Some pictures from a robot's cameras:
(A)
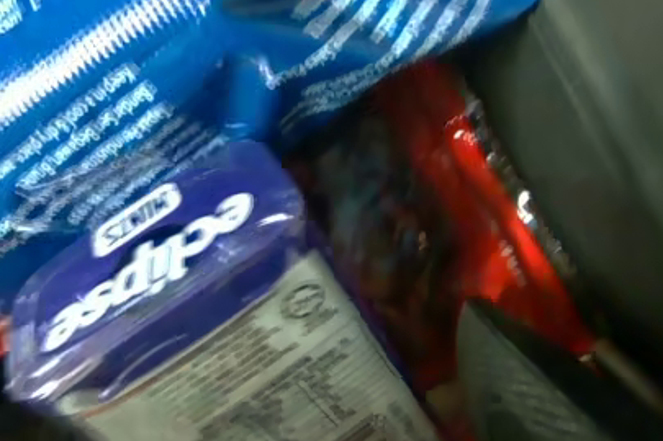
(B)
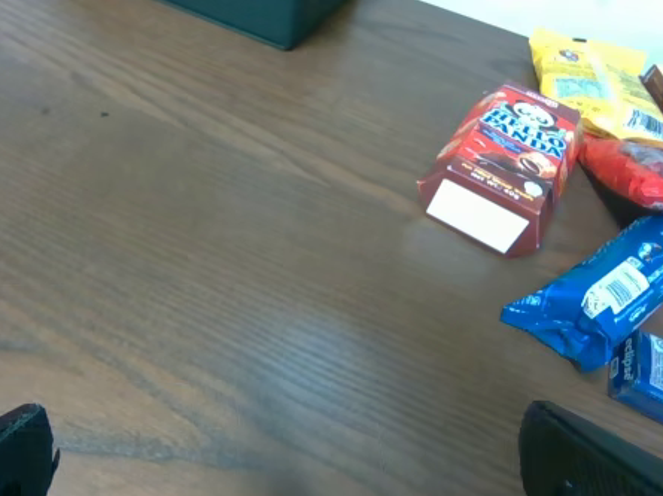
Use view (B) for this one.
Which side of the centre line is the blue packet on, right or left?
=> right
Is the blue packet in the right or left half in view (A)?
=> left
